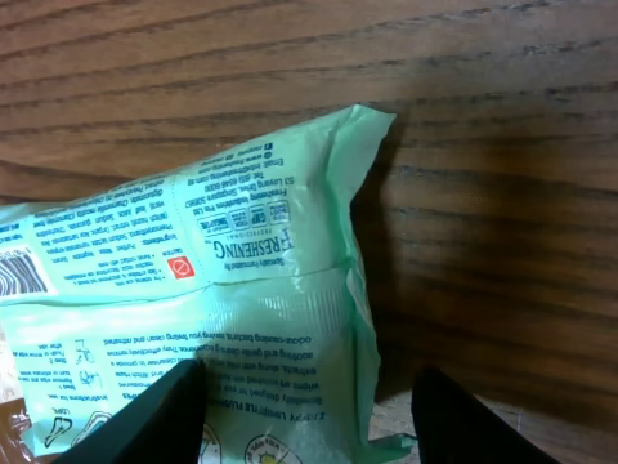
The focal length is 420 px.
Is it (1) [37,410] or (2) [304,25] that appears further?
(1) [37,410]

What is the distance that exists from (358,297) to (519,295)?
3.7 cm

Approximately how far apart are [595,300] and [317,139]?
67 millimetres

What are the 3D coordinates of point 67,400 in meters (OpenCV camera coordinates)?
(-0.068, 0.047, 0.117)

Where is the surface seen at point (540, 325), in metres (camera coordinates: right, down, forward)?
(0.051, 0.021, 0.091)

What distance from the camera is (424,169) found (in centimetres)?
9.3

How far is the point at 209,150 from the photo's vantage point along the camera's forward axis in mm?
110

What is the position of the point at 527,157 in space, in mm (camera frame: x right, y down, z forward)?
(45, -15, 86)

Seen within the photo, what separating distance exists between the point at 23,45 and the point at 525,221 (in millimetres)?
145

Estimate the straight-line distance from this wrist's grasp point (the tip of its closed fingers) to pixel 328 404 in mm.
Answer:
9

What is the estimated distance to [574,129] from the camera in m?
0.082

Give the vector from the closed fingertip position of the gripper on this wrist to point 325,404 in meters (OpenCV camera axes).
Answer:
(0.003, 0.001, -0.008)

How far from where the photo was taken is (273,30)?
98 millimetres

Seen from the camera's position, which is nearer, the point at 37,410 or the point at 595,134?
the point at 595,134

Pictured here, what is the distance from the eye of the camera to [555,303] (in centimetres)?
8.9

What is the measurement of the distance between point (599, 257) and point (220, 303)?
80 mm

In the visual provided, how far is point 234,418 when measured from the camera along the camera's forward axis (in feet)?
0.314

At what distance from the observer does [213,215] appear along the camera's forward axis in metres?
0.087

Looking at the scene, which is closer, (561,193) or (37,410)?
(561,193)

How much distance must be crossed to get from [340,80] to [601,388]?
0.292 feet

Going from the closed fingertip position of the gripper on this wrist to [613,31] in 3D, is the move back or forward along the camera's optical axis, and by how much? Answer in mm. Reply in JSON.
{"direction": "back", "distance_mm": 18}

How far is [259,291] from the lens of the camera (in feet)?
0.285

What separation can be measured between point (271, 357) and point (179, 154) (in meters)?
0.060

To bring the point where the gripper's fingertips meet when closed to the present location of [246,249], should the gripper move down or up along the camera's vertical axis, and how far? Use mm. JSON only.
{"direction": "up", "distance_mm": 31}

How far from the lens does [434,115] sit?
0.090m
